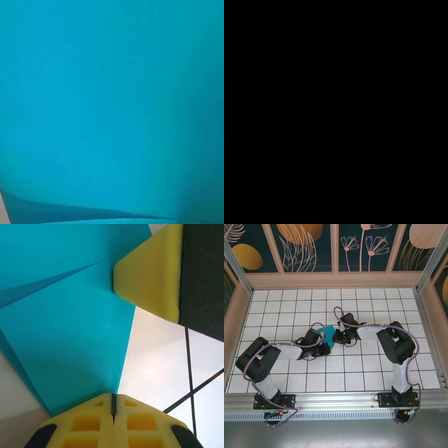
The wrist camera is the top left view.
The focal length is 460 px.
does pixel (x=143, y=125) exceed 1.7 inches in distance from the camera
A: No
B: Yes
B
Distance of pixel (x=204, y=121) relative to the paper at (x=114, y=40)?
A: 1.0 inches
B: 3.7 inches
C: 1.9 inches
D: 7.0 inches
A
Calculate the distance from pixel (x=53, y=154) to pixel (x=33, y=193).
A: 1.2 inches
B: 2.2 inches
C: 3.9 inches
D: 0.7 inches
D
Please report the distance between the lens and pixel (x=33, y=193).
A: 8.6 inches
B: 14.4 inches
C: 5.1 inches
C
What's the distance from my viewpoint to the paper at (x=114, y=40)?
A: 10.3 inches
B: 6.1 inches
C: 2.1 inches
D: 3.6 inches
D
